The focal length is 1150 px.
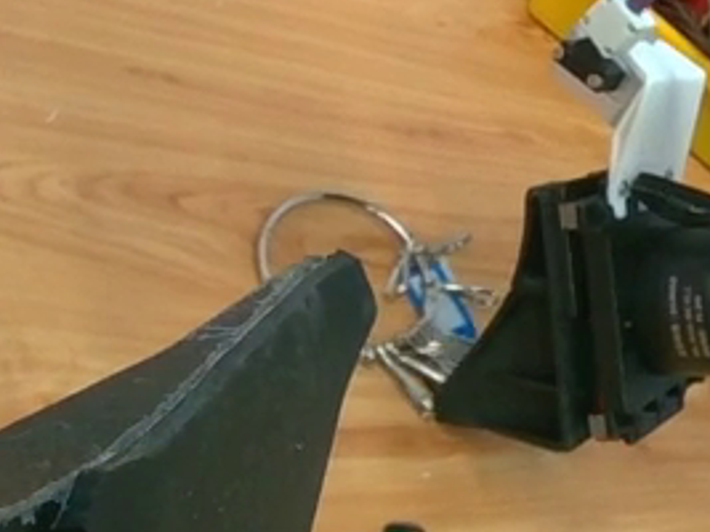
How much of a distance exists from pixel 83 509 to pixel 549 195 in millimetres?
350

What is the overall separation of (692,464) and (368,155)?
22.3cm

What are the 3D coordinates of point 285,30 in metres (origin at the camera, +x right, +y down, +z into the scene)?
(-0.034, -0.120, 0.597)

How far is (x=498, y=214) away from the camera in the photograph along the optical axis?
59.9 cm

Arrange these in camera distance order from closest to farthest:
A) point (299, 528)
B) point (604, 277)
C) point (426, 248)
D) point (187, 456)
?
point (187, 456)
point (299, 528)
point (604, 277)
point (426, 248)

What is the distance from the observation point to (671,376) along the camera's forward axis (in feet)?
1.372

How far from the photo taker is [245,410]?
111 mm

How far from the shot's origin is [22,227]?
1.483ft

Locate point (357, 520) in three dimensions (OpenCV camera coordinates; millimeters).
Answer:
(3, 94, 451)

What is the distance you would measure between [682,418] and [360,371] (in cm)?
18.8

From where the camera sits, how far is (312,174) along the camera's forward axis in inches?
21.47

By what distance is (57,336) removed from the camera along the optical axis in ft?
1.427

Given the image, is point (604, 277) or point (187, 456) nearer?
point (187, 456)

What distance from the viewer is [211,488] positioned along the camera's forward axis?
102 millimetres

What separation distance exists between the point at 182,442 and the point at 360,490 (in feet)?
1.220

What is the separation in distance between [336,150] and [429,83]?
0.095 m

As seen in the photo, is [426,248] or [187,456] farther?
[426,248]

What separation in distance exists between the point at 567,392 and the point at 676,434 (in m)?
0.172

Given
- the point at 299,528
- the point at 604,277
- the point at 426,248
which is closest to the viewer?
the point at 299,528

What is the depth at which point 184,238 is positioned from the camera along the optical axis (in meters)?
0.488

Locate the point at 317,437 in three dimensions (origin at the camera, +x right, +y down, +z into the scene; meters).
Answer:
(-0.004, 0.020, 0.139)

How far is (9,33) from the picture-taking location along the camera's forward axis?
50.2cm
